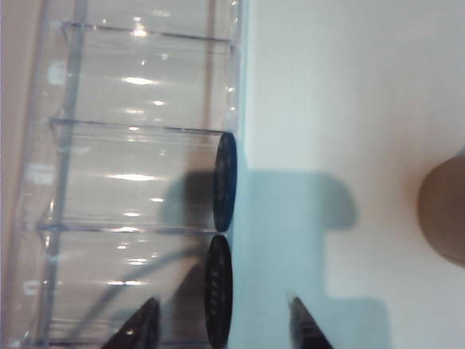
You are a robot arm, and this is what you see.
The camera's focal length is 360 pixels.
<question>what's the side-to-side gap from the fingers to the edge-on black chip located at (217, 285)</question>
<answer>The off-center distance of the edge-on black chip located at (217, 285) from the gripper centerline is 0.6 centimetres left.</answer>
<question>Please estimate how far the edge-on black chip located at (217, 285) lies ahead of the gripper tips along its pointing axis.</question>
<answer>For the fingertips to be even with the edge-on black chip located at (217, 285), the arm must advance 2.3 centimetres.</answer>
